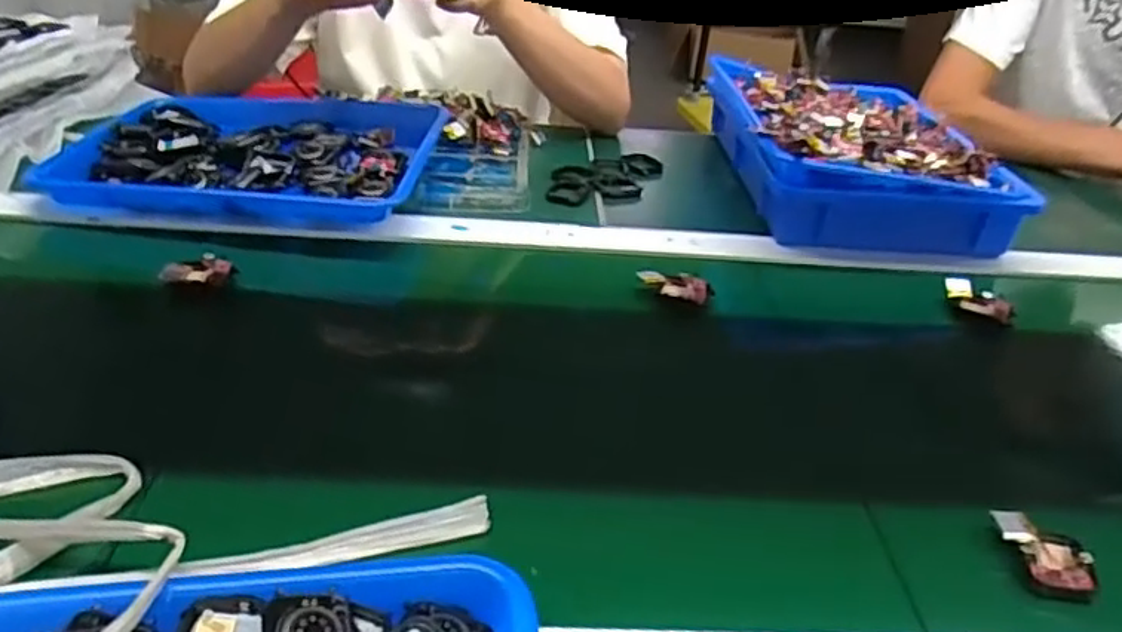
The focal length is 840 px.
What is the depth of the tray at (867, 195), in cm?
88.1
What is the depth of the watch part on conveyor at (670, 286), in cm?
69.7
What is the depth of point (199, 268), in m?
0.645
